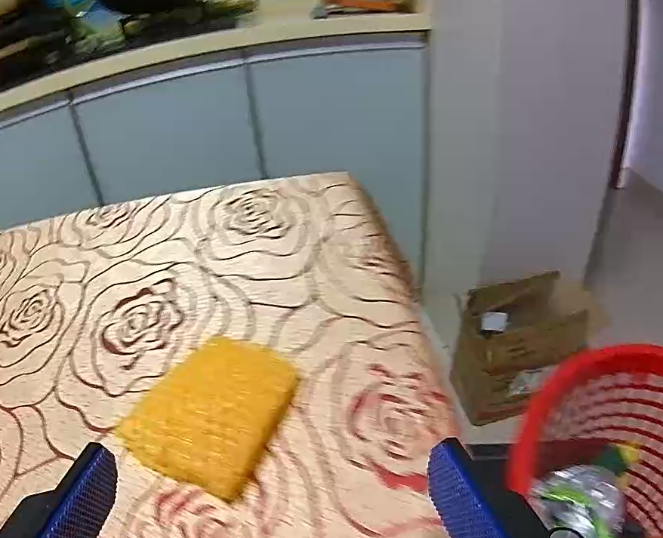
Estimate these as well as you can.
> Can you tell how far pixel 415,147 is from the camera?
104.5 centimetres.
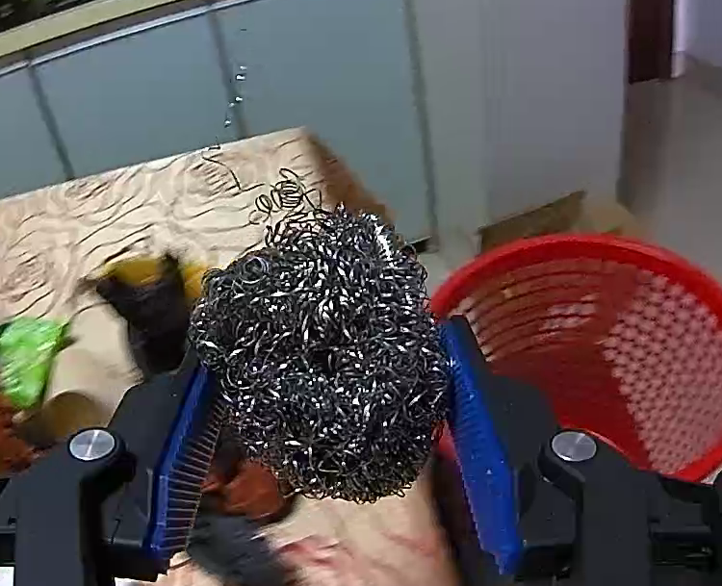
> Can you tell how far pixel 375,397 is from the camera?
9.9 centimetres.
